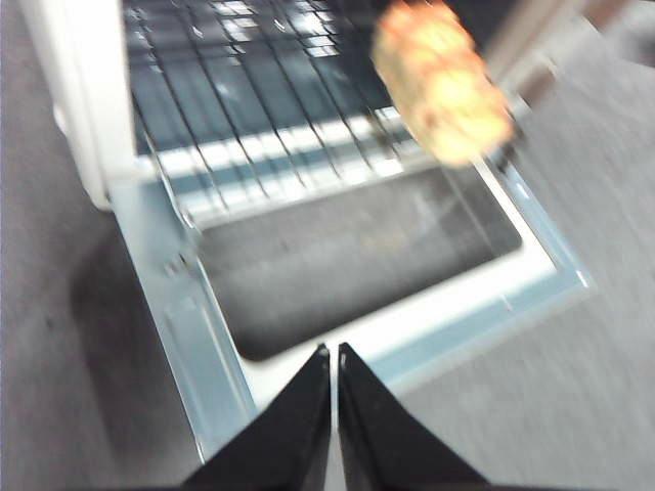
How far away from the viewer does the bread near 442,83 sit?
10.7 inches
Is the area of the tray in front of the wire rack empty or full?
mostly empty
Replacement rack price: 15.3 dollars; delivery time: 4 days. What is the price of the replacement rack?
15.3 dollars
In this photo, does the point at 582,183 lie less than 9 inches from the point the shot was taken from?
No
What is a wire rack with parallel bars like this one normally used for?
holding food while it cooks or cools
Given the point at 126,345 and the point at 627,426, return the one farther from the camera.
The point at 627,426
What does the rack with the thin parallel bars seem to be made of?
It seems to be made of metal wire.
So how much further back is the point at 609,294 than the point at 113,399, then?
5.9 inches
